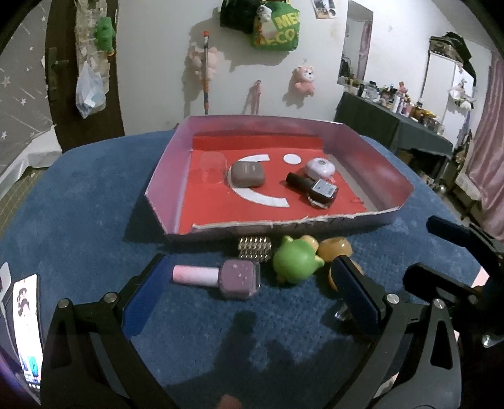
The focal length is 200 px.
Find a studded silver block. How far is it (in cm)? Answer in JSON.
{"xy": [255, 249], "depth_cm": 17.5}
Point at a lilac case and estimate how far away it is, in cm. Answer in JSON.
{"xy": [320, 168], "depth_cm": 28.8}
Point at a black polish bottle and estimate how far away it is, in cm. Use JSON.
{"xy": [315, 189], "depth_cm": 25.2}
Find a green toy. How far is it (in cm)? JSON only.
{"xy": [294, 263], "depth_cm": 15.9}
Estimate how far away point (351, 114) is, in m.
1.34
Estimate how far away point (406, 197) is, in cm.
21.5
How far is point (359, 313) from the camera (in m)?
0.07
